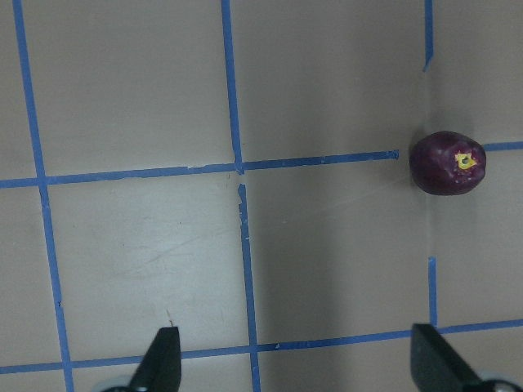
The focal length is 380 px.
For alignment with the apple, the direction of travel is right.
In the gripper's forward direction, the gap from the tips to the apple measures 25.1 centimeters.
